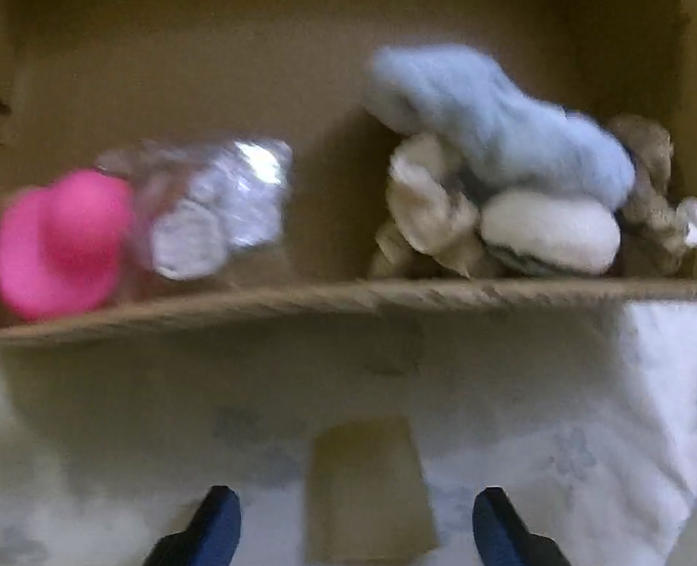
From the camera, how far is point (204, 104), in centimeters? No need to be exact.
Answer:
16 centimeters
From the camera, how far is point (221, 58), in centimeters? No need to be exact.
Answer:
16 centimeters
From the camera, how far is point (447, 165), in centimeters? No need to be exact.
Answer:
13 centimeters
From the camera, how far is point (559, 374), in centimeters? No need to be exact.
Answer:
16 centimeters
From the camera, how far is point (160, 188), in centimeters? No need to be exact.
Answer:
14 centimeters
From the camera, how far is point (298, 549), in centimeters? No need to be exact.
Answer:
12 centimeters
